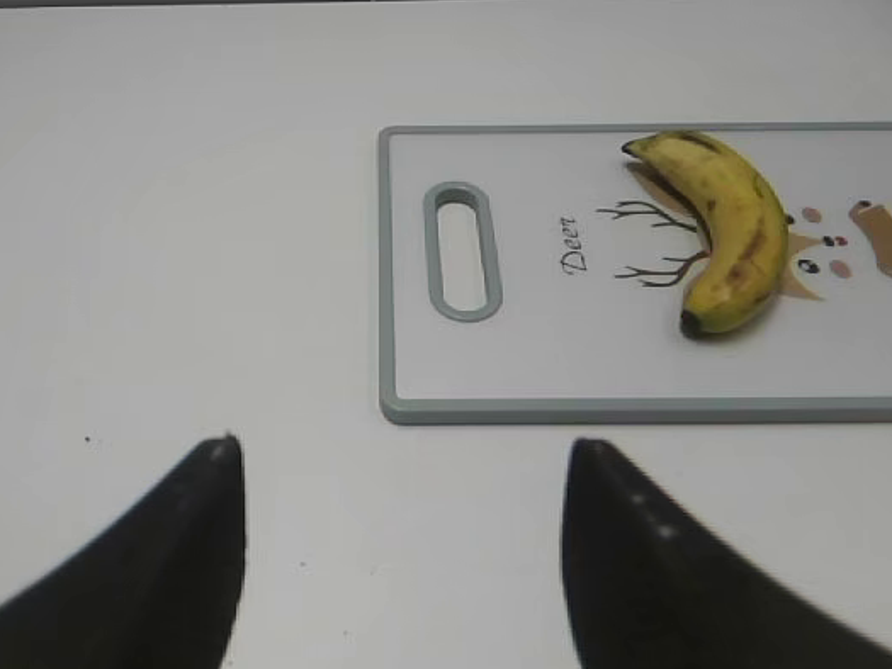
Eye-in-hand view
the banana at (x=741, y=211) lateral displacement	Right 7.2 in.
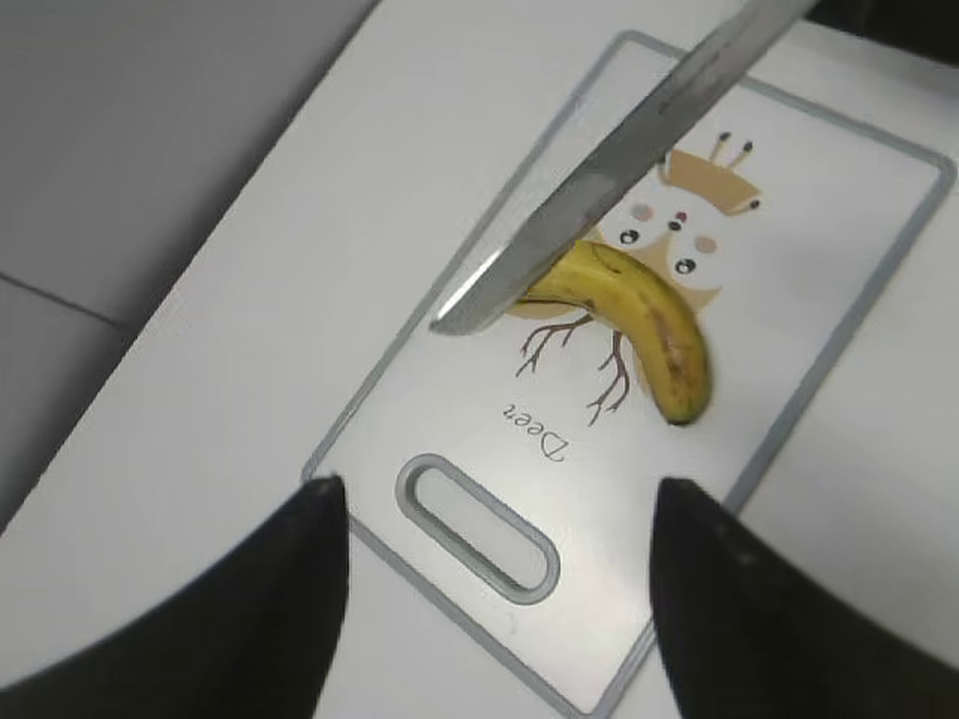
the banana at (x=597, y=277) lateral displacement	Right 2.3 in.
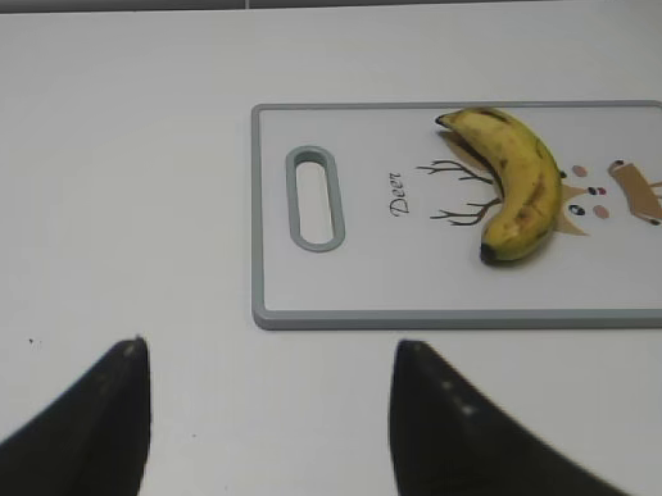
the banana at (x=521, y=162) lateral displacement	Right 7.2 in.
